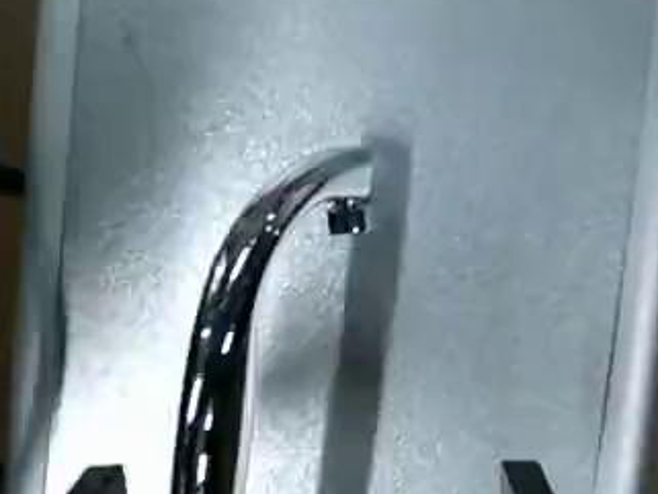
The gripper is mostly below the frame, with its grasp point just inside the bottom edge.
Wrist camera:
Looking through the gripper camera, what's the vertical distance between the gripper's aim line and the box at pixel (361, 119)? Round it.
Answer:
Looking through the wrist camera, the vertical separation between the gripper's forward line and the box at pixel (361, 119) is 7 cm up.
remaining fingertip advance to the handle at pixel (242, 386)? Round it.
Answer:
The approach depth from the fingertips to the handle at pixel (242, 386) is about 1 cm.
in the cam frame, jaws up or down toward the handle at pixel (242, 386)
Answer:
In the camera picture, the jaws need to travel toward the handle at pixel (242, 386) by going up.
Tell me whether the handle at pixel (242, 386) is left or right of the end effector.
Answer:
Measured against the claw, the handle at pixel (242, 386) lies left.
